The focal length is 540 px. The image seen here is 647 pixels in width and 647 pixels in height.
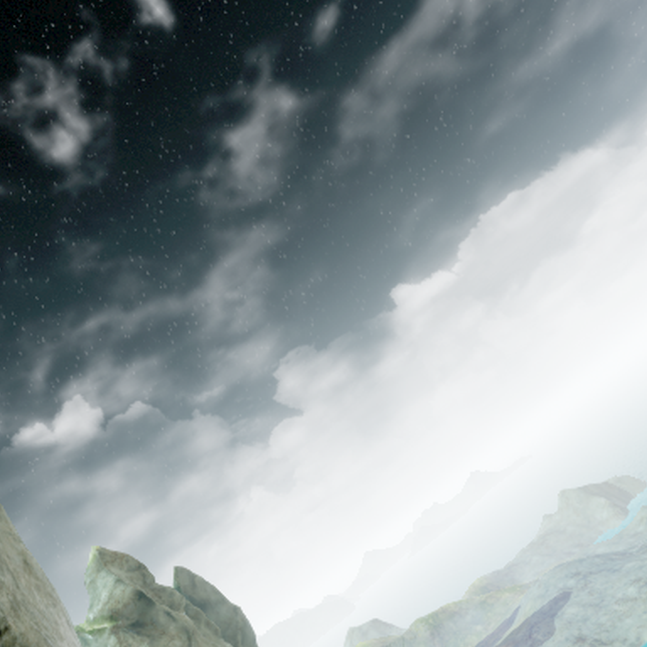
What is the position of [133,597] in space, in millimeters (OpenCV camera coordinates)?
(-19543, 27154, 54321)

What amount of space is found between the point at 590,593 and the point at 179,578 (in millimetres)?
44092

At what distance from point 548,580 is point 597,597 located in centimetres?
786

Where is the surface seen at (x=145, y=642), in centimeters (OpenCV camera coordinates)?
(-1731, 2981, 5160)

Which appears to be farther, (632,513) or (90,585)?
(632,513)

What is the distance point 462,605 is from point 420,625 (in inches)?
241

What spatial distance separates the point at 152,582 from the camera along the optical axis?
60295mm

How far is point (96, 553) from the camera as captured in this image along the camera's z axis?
59.6m

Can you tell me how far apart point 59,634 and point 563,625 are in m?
50.8

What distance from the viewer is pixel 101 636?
173 feet

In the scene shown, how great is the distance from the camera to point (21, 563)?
45.7 ft

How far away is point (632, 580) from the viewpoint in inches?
2092

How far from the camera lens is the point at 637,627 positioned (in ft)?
157

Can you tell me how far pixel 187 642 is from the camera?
52.4 metres

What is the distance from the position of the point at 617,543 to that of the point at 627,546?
2.60 m

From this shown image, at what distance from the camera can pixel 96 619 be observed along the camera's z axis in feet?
178

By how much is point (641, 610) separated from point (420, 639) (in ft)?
107

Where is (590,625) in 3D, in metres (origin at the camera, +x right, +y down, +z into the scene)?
(21.63, 25.00, 50.60)

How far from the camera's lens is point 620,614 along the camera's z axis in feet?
164
